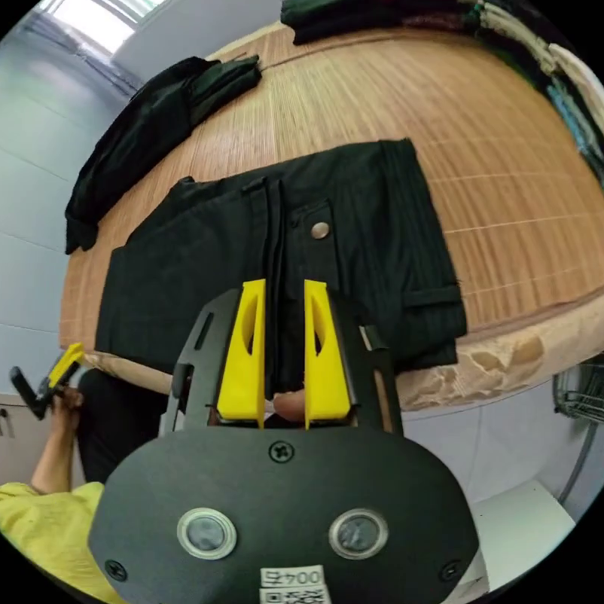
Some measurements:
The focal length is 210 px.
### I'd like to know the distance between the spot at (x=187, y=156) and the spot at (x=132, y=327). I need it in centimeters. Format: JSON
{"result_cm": 41.4}

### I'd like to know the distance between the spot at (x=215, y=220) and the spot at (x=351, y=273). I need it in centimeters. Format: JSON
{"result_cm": 20.4}

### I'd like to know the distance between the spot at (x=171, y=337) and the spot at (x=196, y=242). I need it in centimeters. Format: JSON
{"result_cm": 14.1}

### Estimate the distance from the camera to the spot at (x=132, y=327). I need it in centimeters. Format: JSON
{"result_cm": 29.4}

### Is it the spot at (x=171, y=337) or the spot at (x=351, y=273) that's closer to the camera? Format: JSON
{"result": "spot at (x=351, y=273)"}

